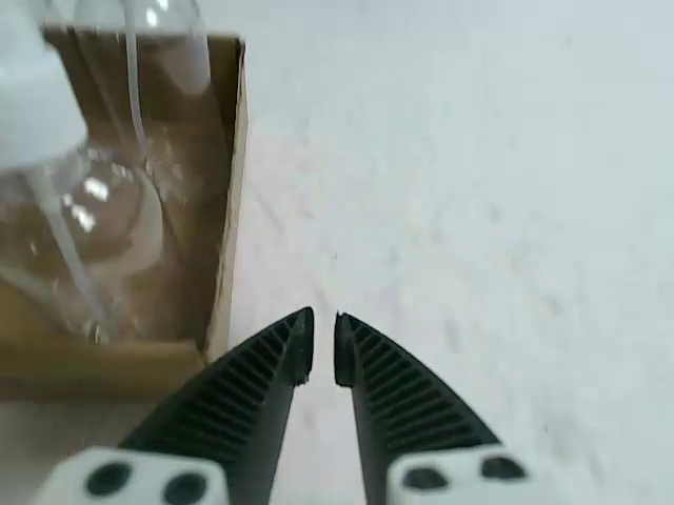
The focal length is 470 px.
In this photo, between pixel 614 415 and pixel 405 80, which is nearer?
pixel 614 415

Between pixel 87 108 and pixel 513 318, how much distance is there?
0.674 feet

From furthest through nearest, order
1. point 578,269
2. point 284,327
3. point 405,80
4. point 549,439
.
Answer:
point 405,80 > point 578,269 > point 549,439 > point 284,327

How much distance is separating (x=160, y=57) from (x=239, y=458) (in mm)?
147

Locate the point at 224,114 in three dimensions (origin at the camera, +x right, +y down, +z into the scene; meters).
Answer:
(-0.057, -0.065, 0.222)

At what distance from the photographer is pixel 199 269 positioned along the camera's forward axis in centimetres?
20.0

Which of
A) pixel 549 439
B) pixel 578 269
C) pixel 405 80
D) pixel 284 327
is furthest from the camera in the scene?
pixel 405 80

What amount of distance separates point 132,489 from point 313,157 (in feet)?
0.628

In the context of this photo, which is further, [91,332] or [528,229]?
[528,229]

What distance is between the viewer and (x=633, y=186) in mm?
251

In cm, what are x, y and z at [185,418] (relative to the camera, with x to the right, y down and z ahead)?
(-3.0, 3.1, 9.0)

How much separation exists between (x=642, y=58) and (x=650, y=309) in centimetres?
20.3

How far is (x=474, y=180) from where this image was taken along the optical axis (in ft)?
0.799

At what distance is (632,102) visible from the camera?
29.2cm

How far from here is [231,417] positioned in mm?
91

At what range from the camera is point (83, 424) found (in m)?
0.163

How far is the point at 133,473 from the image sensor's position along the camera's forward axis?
0.073m

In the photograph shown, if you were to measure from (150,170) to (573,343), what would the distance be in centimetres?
20.2

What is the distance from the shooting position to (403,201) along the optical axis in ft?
0.759

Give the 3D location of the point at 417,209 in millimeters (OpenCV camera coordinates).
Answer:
(34, -21, 229)

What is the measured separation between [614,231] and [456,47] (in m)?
0.155

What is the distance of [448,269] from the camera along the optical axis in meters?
0.211
